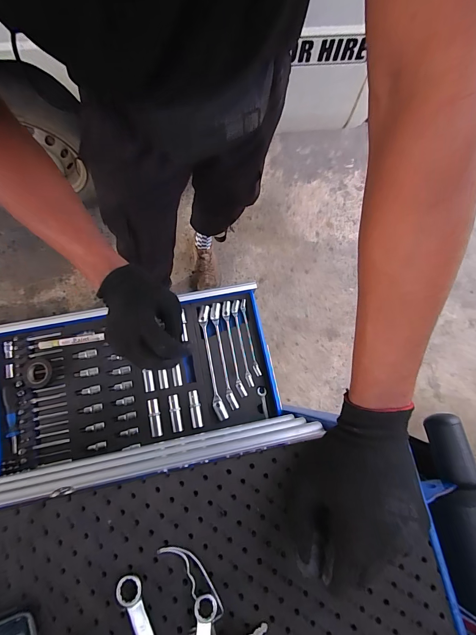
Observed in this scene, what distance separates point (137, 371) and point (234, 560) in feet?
1.563

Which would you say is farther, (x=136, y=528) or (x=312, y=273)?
(x=312, y=273)

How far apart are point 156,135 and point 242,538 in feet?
1.807

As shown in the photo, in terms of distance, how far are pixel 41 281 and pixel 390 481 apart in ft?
4.749

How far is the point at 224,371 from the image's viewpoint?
70.9 cm

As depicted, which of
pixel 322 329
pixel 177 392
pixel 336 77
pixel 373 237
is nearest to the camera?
pixel 373 237

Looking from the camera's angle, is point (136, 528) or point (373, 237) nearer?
point (373, 237)

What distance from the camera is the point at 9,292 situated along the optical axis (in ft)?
4.252

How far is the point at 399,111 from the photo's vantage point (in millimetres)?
186

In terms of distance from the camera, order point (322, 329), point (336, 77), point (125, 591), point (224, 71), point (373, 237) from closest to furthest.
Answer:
point (373, 237)
point (125, 591)
point (224, 71)
point (336, 77)
point (322, 329)

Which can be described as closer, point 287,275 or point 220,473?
point 220,473

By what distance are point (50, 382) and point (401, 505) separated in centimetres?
67.8

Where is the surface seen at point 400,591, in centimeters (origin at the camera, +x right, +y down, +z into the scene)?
(14.7, 24.7, 28.6)

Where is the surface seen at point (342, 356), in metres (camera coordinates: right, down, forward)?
(0.449, 0.170, 1.359)

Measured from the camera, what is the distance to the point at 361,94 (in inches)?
32.92

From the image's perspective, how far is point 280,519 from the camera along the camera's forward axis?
0.291m

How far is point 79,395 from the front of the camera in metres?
0.676

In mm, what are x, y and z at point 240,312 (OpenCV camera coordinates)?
(5, -11, 748)

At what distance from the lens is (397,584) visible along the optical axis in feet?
0.938

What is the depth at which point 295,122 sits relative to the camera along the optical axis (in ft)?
3.300

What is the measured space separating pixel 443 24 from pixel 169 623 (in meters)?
0.451

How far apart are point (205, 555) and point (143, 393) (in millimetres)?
445

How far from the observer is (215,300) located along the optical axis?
750mm
